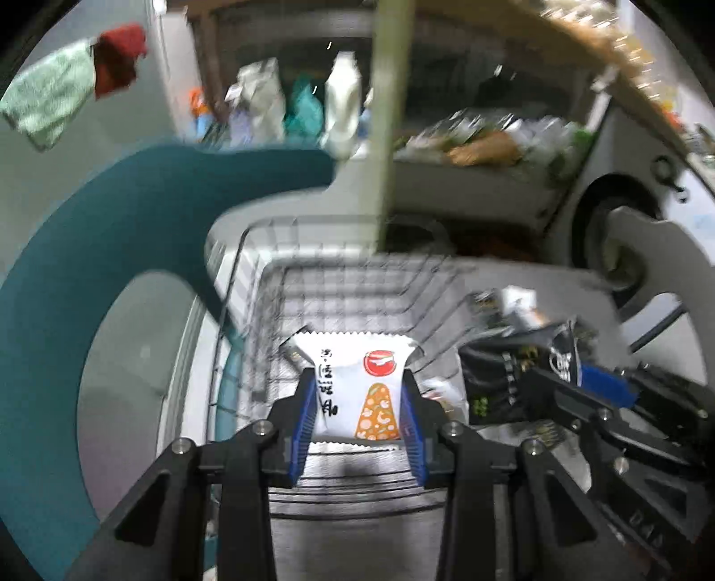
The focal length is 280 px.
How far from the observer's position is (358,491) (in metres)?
0.24

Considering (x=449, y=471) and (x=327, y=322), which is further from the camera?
(x=327, y=322)

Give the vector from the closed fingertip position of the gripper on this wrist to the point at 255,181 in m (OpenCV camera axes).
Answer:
(-0.103, -0.161, 0.123)

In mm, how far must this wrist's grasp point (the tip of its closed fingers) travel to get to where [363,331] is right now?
212

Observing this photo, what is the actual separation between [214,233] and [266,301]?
2.504 feet

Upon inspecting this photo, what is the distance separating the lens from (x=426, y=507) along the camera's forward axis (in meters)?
0.23

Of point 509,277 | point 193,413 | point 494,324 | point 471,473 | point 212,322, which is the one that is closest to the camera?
point 471,473

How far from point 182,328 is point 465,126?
3.812ft

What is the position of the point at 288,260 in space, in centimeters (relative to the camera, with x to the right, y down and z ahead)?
(-10.0, -6.2, 39.8)

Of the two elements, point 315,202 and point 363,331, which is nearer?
point 363,331

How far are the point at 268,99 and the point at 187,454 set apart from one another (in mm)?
814

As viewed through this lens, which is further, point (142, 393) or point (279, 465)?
point (142, 393)

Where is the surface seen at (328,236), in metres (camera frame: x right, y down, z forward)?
(-0.083, -0.210, 0.853)

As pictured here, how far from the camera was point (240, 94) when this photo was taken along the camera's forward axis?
23.13 inches

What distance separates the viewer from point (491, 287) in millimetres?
385

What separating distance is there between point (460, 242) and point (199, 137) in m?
0.98

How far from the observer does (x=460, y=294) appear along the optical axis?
14.78 inches

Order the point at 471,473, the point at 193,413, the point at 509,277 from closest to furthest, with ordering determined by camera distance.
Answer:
the point at 471,473, the point at 509,277, the point at 193,413

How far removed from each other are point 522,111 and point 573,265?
23.62 inches

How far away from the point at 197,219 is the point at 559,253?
1113mm

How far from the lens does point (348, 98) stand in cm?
58.0

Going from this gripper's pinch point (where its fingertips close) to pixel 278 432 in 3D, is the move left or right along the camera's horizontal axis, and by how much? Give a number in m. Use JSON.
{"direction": "left", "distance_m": 0.024}

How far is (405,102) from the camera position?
2.366 ft

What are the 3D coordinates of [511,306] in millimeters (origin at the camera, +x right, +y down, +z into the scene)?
(234, 6, 359)

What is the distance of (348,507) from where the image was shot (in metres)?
0.23

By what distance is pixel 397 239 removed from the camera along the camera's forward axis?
2.948 feet

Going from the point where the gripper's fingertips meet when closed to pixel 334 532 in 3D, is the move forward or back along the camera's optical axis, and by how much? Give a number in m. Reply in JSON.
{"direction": "forward", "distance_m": 0.080}
